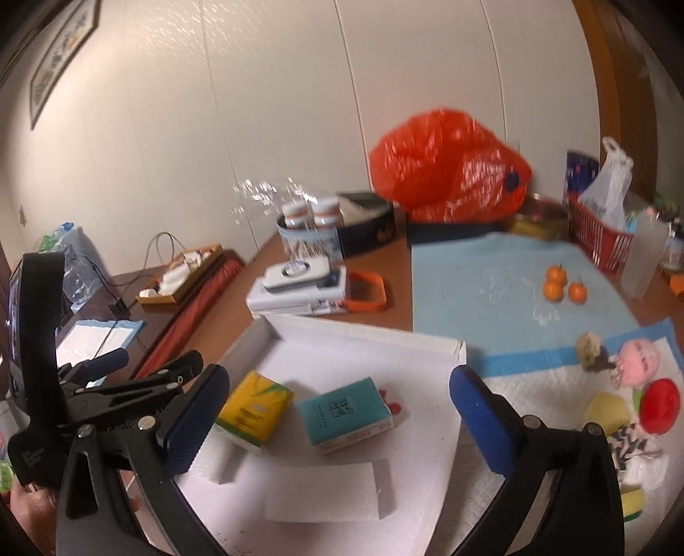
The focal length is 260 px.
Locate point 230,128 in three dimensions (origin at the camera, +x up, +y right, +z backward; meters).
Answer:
(0.465, -0.317, -0.613)

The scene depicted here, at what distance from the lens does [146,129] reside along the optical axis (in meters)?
0.611

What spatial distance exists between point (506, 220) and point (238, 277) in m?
0.538

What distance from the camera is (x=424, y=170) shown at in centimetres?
40.7

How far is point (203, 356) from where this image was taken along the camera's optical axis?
13.37 inches

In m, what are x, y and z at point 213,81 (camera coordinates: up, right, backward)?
(0.604, -0.368, -0.521)

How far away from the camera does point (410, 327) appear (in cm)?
32.8

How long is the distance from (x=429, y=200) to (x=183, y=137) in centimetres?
76.6

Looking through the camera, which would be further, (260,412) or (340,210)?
(340,210)

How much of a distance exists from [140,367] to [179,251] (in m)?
0.596

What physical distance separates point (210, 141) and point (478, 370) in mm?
858

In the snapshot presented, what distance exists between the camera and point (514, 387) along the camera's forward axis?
22.1cm

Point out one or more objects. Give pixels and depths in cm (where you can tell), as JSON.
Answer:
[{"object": "white box", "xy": [368, 338], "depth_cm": 28.6}, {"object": "plush toys", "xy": [636, 364]}]

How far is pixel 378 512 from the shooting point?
155mm

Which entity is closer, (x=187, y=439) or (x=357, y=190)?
(x=187, y=439)

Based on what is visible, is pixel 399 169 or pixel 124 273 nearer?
pixel 399 169

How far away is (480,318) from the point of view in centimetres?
31.2

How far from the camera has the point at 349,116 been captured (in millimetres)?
569
